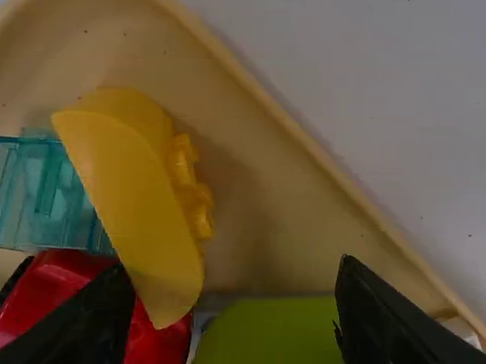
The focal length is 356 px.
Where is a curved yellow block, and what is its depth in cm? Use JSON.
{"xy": [129, 192], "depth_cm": 8.6}
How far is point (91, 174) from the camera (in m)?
0.083
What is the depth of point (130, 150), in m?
0.083
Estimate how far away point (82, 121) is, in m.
0.080
